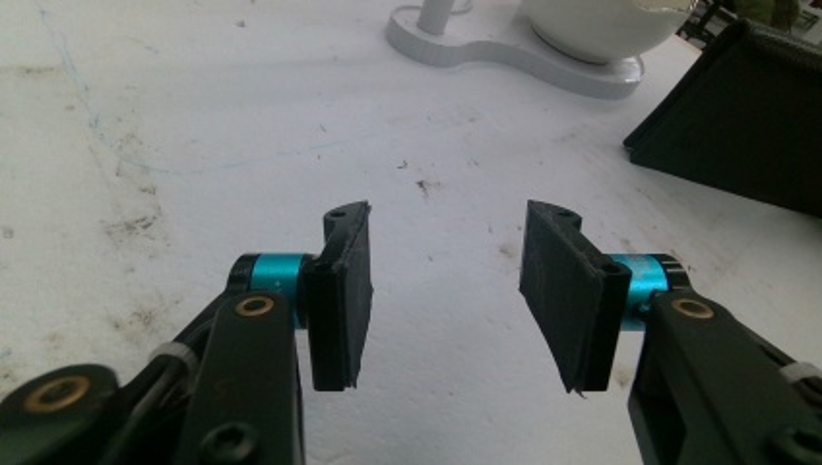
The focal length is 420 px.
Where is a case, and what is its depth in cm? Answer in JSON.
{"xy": [735, 117], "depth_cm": 25.2}
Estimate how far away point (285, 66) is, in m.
0.234
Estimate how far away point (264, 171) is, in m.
0.179
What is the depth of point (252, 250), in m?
0.152
